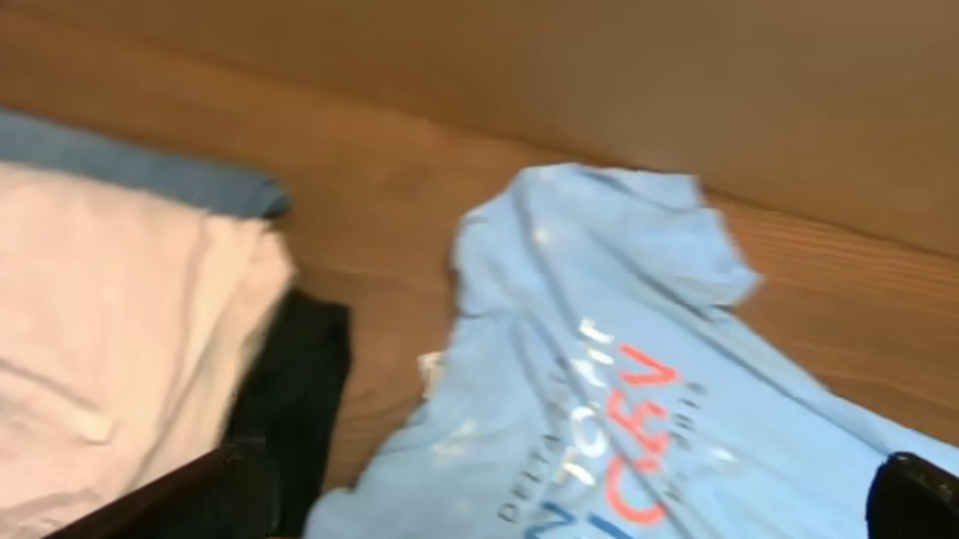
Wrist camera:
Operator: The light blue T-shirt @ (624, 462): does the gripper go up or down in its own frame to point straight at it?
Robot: down
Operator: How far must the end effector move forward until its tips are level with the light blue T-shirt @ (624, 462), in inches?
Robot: 12.3 inches
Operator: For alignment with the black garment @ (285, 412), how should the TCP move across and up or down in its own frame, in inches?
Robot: 8.1 inches left, then 8.9 inches down
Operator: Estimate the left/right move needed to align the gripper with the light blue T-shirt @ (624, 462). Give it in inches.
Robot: 1.5 inches right
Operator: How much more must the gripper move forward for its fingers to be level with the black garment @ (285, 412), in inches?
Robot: 10.9 inches
